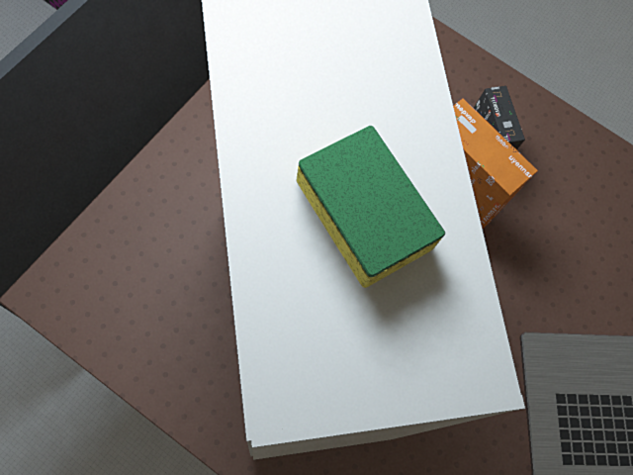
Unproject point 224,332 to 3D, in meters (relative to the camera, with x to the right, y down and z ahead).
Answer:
(-0.152, 0.155, 1.076)

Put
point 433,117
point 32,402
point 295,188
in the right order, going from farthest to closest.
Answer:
point 32,402 > point 433,117 > point 295,188

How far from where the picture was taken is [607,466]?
3.433 ft

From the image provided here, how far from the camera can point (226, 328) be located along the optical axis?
107.9cm

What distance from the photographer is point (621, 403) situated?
1.08 meters

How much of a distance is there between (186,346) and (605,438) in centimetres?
69.6

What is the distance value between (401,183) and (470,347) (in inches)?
5.76

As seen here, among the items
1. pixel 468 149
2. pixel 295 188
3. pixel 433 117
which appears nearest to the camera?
pixel 295 188

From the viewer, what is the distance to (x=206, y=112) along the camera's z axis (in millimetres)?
1210

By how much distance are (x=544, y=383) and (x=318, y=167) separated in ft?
2.38

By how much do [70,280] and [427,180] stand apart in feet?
2.36

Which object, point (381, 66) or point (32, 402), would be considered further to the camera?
point (32, 402)

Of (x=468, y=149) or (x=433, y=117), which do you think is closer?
(x=433, y=117)

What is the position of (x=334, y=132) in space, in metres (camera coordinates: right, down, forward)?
(0.017, -0.095, 0.593)

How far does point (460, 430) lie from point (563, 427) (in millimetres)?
168

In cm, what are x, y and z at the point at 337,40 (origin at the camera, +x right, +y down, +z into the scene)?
(2.0, -18.9, 62.6)

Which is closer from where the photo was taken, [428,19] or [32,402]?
[428,19]

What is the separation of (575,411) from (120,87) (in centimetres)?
93.6

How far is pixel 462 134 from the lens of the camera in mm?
986

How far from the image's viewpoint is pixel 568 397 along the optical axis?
107.7cm

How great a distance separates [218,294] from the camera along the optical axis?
1096 mm

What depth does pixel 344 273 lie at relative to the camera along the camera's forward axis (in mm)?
548

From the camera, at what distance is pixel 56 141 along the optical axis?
1.06 metres
